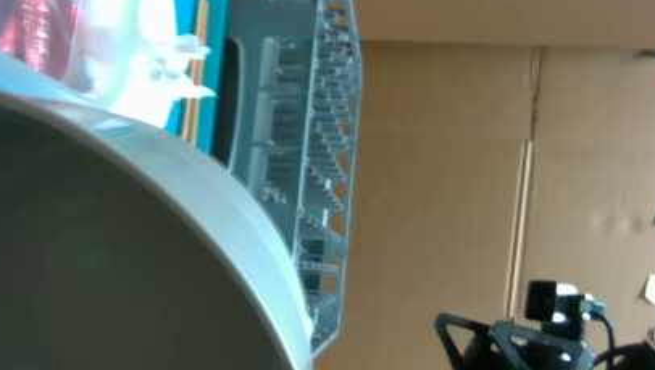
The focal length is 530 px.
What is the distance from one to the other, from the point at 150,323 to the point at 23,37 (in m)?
0.153

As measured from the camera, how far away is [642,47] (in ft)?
3.487

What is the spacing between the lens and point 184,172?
9.2 centimetres

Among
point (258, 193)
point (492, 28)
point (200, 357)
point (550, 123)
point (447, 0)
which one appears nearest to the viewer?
point (200, 357)

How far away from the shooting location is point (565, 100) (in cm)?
110.0

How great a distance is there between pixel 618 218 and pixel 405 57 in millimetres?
547

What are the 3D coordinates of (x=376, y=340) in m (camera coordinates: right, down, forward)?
(0.105, 0.333, 1.109)

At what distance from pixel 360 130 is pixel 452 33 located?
267 millimetres

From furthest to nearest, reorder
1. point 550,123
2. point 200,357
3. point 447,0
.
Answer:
point 550,123 > point 447,0 > point 200,357

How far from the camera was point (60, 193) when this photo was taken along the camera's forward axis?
0.126m

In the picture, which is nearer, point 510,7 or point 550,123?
point 510,7

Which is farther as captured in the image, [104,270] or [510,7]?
[510,7]

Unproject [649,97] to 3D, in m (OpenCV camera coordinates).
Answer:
(0.643, -0.172, 1.075)

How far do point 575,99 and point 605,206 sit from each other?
0.225 metres

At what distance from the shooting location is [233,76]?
491 mm

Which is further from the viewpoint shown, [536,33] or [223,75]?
[536,33]

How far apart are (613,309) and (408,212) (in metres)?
0.451

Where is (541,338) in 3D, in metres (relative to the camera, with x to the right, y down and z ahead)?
(0.178, 0.128, 0.431)

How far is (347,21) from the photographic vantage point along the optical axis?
80.8 cm

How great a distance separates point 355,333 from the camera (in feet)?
3.662

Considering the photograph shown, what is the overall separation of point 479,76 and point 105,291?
3.593ft

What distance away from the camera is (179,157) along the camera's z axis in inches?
3.76

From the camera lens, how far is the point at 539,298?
0.513 meters
